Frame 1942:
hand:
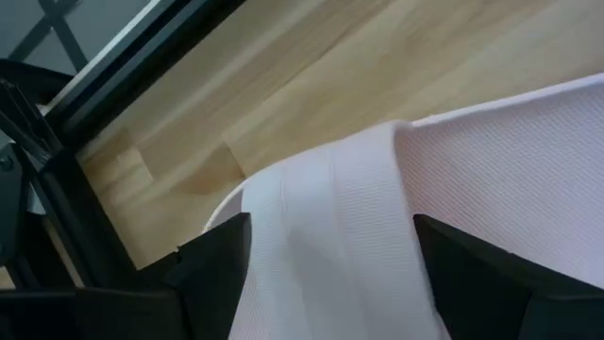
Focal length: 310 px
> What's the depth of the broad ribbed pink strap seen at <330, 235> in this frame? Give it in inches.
4.3
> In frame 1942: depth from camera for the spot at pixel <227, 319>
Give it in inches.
3.3
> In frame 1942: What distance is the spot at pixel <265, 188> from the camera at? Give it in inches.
4.8
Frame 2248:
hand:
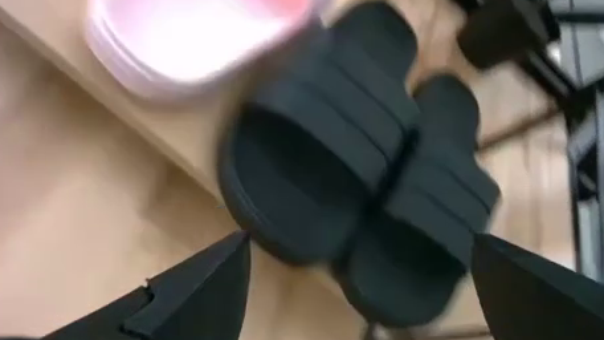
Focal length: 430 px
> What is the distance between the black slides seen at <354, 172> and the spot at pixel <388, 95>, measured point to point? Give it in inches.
2.3
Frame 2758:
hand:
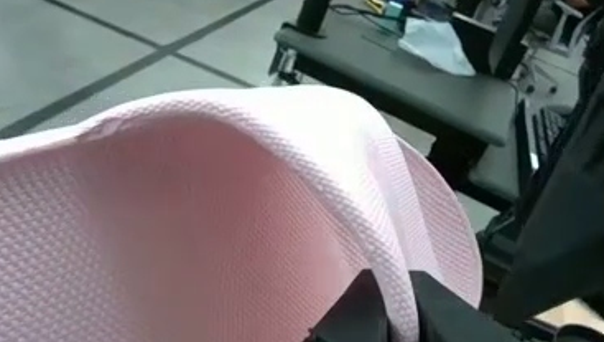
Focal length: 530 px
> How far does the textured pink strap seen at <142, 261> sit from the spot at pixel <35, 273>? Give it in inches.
1.0
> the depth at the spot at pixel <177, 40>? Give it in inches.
128.4
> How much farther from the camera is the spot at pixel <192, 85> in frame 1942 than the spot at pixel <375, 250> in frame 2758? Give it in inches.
3.7
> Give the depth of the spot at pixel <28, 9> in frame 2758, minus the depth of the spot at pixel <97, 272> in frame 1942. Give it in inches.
111.2
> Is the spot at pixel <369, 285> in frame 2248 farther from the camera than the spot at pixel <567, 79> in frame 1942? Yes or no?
yes
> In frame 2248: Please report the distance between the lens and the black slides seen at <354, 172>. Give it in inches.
10.1
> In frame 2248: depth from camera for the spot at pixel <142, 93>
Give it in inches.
10.0
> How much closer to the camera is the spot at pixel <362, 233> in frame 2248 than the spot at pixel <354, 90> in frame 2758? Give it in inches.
28.1
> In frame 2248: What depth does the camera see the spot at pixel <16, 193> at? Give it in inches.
9.7
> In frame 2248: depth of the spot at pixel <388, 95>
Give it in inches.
10.8
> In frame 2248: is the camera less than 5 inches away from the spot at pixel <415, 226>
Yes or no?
no
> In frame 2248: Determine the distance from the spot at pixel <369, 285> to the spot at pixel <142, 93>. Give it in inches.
6.9
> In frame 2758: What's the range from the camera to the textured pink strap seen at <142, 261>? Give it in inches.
5.6
